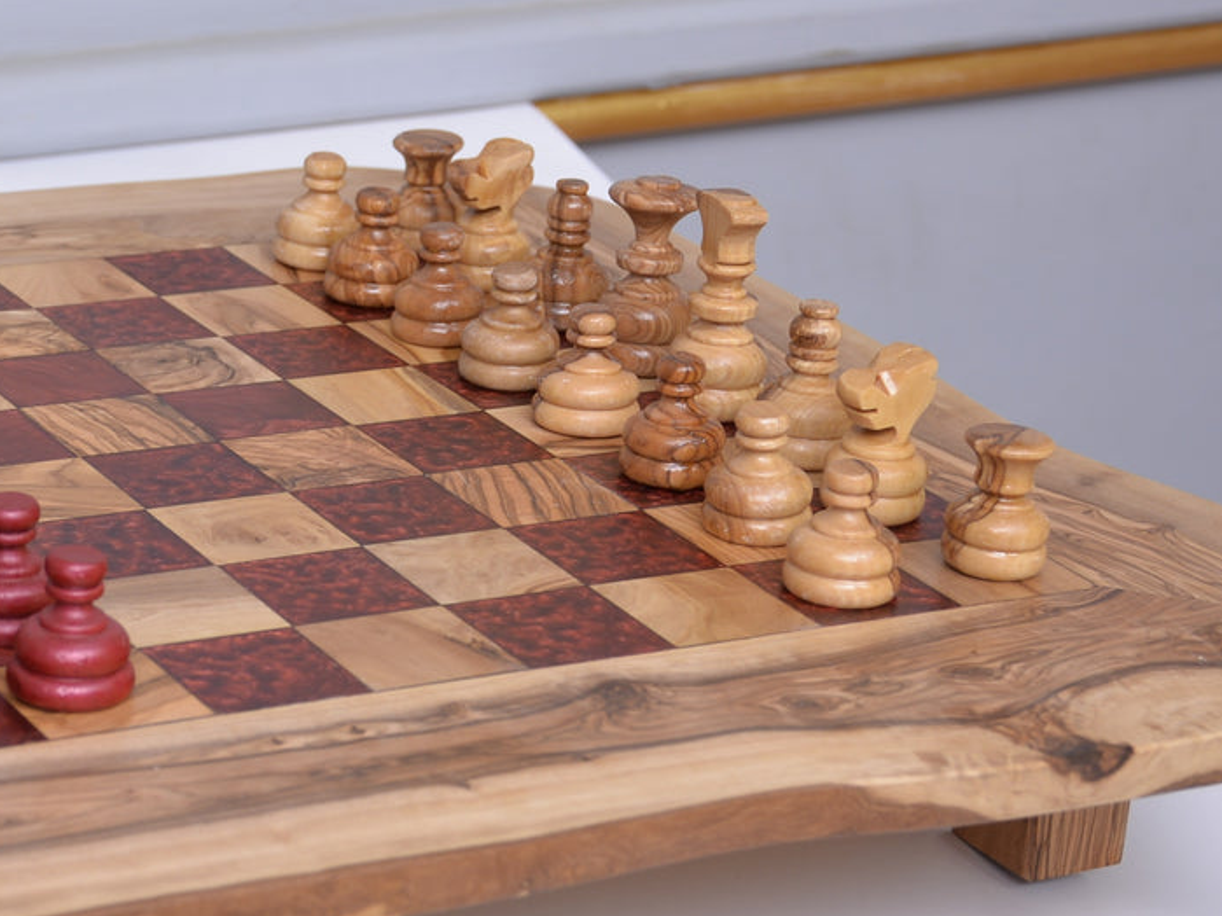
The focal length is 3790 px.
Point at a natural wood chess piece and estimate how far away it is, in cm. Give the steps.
Position in the image: (724, 306)
Edges: (722, 420), (729, 189)
Apparent span = √((729 − 722)² + (420 − 189)²) = 231 px
True span ≈ 6.1 cm
Distance from the camera = focal length × true span ÷ apparent span = 3790 × 6.1 ÷ 231 = 100.1 cm
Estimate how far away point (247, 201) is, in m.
1.181
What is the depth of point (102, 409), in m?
0.989
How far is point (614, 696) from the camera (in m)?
0.826
